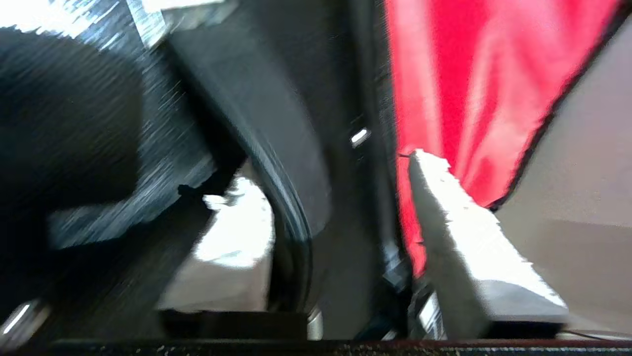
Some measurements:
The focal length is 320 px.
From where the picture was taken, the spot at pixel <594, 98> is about 255 millimetres away.
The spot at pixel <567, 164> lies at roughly 307 millimetres from the camera.
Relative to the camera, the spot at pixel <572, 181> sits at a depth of 314 millimetres.
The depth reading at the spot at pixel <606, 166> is 284 millimetres.
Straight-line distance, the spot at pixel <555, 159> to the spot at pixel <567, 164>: 11 millimetres.
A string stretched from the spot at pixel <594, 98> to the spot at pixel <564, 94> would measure 20 millimetres.
